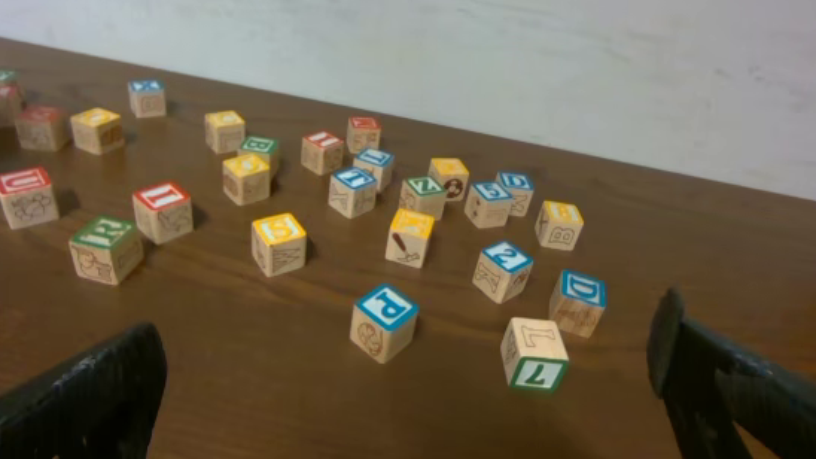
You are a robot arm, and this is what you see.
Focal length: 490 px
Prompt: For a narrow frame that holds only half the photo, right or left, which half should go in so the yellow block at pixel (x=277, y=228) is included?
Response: Left

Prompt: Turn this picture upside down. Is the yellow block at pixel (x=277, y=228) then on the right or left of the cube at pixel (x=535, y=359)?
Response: Right

